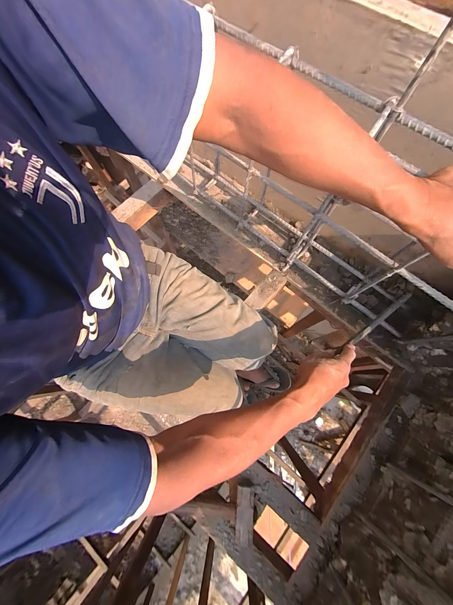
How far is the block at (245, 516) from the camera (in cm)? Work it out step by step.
Endpoints: (245, 486), (243, 547)
Physical span ~ 12.2 cm
Span in pixels = sqrt((245 - 243)**2 + (547 - 486)**2) = 61 px
Focal length ~ 240 px
Depth = focal length * physical span / span in pixels = 240 * 12.2 / 61 = 48.0 cm
